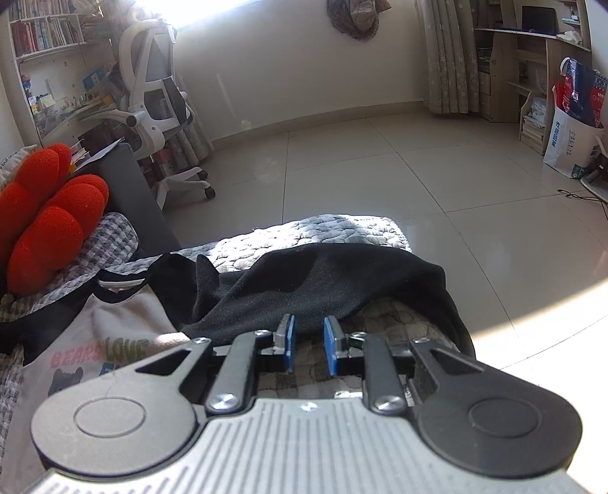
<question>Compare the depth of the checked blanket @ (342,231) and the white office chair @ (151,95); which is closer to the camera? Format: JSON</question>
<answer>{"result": "checked blanket"}</answer>
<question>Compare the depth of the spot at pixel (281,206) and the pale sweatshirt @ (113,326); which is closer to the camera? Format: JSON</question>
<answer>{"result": "pale sweatshirt @ (113,326)"}</answer>
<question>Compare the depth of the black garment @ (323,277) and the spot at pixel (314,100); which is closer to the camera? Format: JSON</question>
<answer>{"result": "black garment @ (323,277)"}</answer>
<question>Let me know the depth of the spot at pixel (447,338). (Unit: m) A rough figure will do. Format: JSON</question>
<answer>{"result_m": 0.20}</answer>
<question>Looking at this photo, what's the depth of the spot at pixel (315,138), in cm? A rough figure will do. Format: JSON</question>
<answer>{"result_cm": 178}</answer>
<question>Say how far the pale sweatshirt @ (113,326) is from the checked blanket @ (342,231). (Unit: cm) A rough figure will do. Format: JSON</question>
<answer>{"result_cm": 29}</answer>
